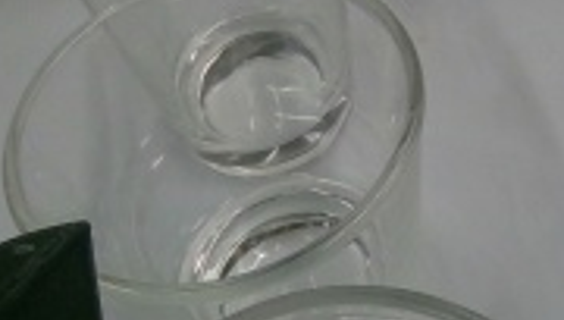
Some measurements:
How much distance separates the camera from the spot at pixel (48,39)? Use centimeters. I'd say 27.5 centimeters.
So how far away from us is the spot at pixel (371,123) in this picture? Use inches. Looks like 8.6 inches.
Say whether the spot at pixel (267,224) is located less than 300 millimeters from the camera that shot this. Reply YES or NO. YES
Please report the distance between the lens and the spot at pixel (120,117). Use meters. Approximately 0.233 meters.
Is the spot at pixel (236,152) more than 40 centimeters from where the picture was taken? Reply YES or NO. NO
